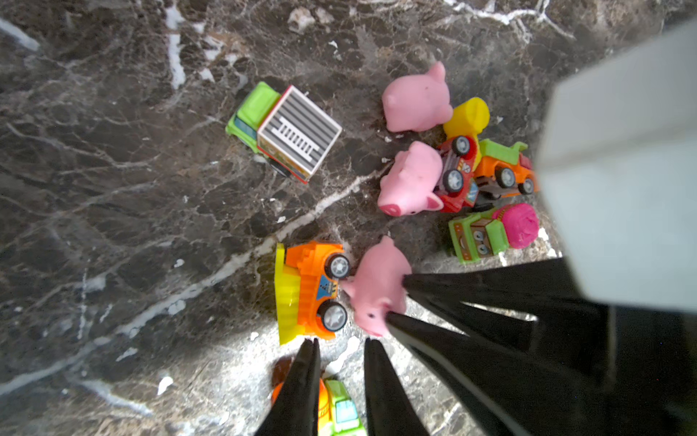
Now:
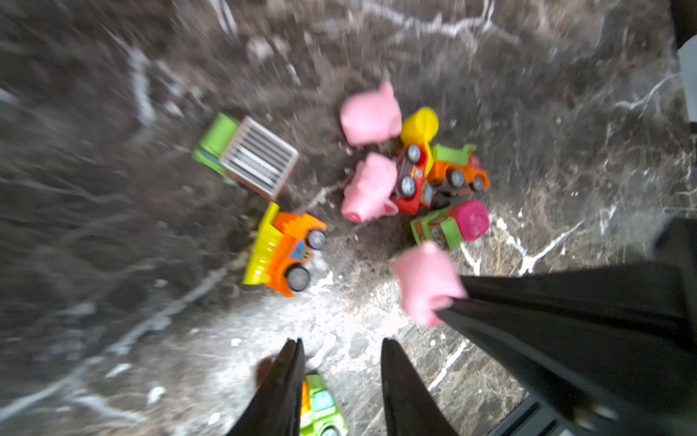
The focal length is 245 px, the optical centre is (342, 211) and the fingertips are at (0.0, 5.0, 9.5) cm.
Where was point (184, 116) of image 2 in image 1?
[217, 84]
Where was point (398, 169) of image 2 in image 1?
[443, 161]
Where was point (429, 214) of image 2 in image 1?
[471, 215]
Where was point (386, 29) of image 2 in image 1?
[435, 11]
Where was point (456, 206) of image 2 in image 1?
[503, 208]
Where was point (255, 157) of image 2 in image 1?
[295, 130]
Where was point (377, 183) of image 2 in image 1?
[422, 174]
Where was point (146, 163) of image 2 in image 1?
[173, 131]
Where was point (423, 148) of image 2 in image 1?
[473, 140]
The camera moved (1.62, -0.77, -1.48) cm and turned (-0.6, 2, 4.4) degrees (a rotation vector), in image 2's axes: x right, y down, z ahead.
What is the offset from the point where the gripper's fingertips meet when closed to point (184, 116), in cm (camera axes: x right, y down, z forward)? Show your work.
Match in image 1: (217, 84)
Lens distortion: small
Without the rotation = (217, 84) rotated by (0.6, -2, -4.4) degrees = (196, 89)
Disparity in y = 89 - 116 = -27 px
Pixels from centre = 89 - 211 = -122 px
Depth = (focal length * move down - pixels from centre * move ahead) / disparity = (245 * (-0.77) - (-122) * (-1.48)) / (-27) = (-188.65 - 180.56) / (-27) = -369.21 / (-27) = 13.7 cm
Right of the camera ~ -8.8 cm
Down from the camera ~ -5.0 cm
From the fingertips = (right, down, depth) - fingertips = (-8.8, -5.0, 13.7) - (0.0, 5.0, 9.5) = (-8.8, -10.0, 4.2) cm
Between the fingers? no
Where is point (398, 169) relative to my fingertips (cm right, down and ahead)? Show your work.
Match in image 1: (443, 161)
Lens distortion: small
Without the rotation = (443, 161) rotated by (0.6, -2, -4.4) degrees = (429, 152)
Disparity in x = 429 - 398 = 31 px
Pixels from centre = 429 - 342 = 87 px
Depth = (focal length * move right - pixels from centre * move ahead) / disparity = (245 * 1.62 - 87 * (-1.48)) / 31 = (396.9 - (-128.76)) / 31 = 525.66 / 31 = 17.0 cm
Right of the camera = (x - centre x) * depth / focal length = (398 - 342) * 17.0 / 245 = 3.9 cm
Down from the camera = (y - centre y) * depth / focal length = (169 - 211) * 17.0 / 245 = -2.9 cm
From the fingertips = (right, down, depth) - fingertips = (3.9, -2.9, 17.0) - (0.0, 5.0, 9.5) = (3.9, -7.9, 7.5) cm
Between the fingers? no
